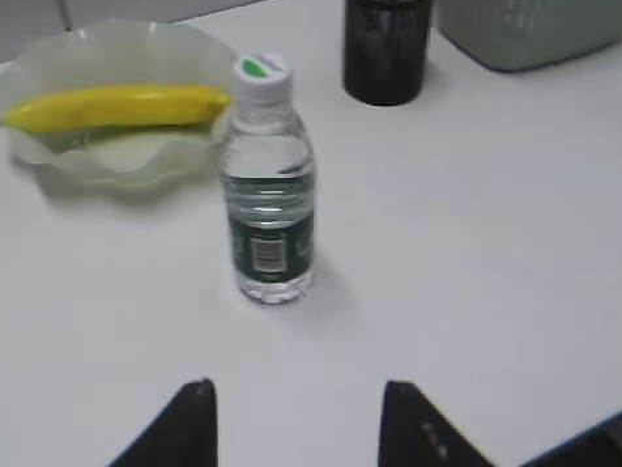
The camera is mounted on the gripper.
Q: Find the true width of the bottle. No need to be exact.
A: Maybe 6cm.
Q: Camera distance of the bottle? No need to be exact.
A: Around 38cm.
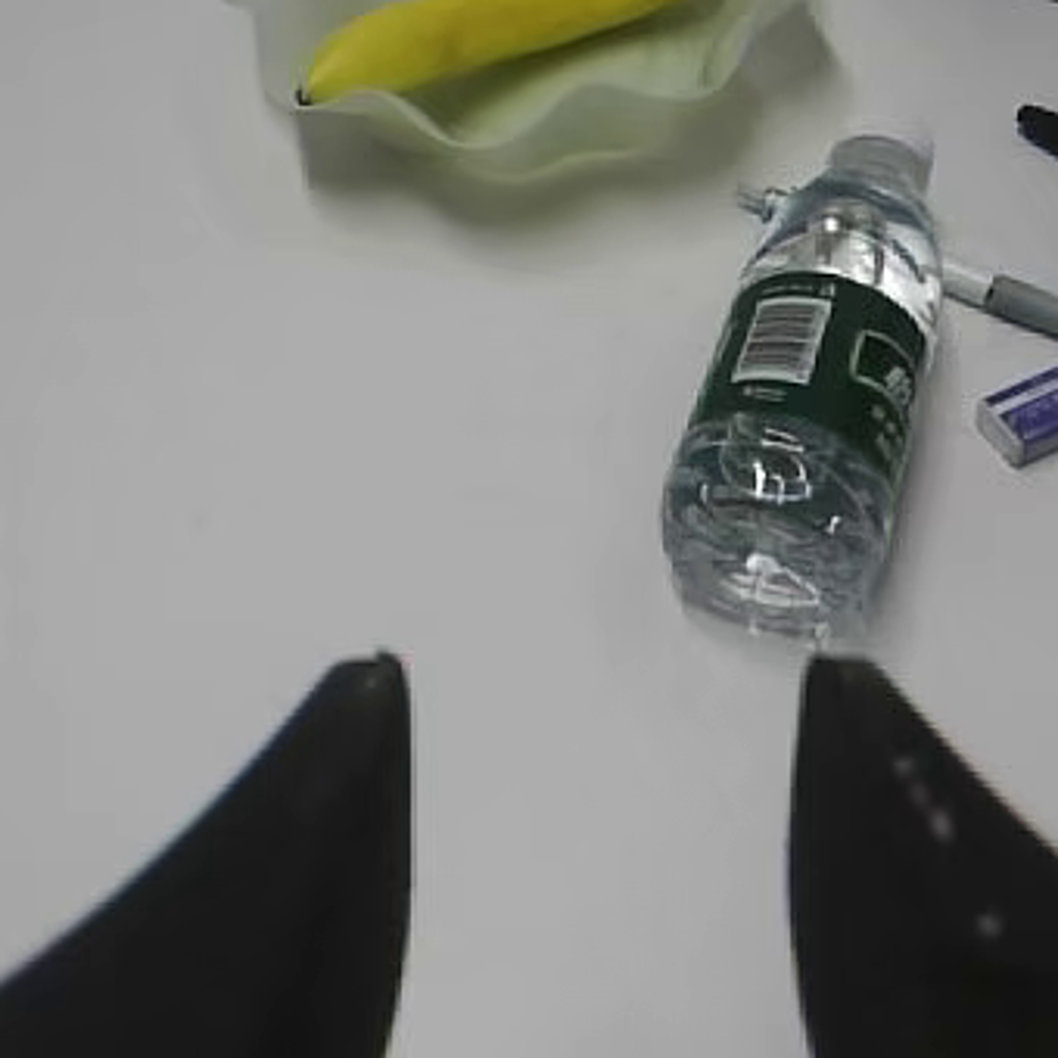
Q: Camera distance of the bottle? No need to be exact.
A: Around 39cm.
